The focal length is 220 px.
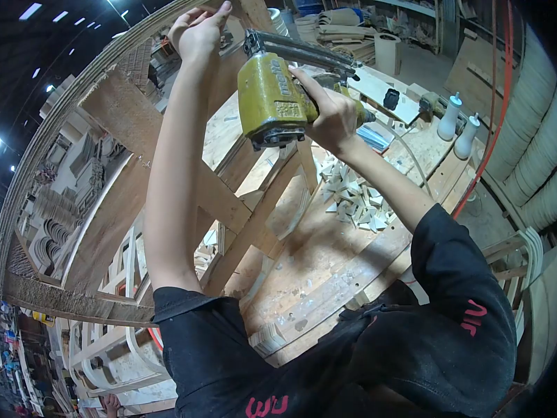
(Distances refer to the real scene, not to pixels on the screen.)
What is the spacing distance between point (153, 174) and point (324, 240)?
21.34 inches

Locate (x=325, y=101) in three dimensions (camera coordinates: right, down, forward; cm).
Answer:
(5.8, -12.7, 22.7)

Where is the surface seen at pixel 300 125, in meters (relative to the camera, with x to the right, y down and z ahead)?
(0.025, -0.088, 0.216)

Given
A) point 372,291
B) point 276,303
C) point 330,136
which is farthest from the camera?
point 276,303

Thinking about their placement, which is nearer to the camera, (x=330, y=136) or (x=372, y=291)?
(x=330, y=136)

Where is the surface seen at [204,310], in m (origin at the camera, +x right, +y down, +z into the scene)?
(-0.075, 0.107, 0.197)

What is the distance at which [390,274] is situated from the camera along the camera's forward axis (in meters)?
0.539

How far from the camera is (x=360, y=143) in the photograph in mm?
276

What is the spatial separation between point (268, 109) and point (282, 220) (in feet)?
1.707

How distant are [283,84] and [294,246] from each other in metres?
0.513

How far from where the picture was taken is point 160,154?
178 mm

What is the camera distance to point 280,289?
60.4cm

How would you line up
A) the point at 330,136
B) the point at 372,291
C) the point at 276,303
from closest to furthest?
the point at 330,136, the point at 372,291, the point at 276,303

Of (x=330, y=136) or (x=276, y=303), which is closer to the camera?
(x=330, y=136)

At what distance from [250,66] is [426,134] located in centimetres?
71.5

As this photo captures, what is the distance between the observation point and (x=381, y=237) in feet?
1.784

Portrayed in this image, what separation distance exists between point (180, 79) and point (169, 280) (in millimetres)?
204

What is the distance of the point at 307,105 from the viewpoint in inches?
9.37

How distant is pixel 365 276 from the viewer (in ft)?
1.691

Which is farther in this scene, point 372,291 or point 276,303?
point 276,303

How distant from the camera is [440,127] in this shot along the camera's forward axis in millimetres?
565

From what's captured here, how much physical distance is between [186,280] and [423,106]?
3.032 ft

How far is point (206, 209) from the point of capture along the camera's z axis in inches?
12.07
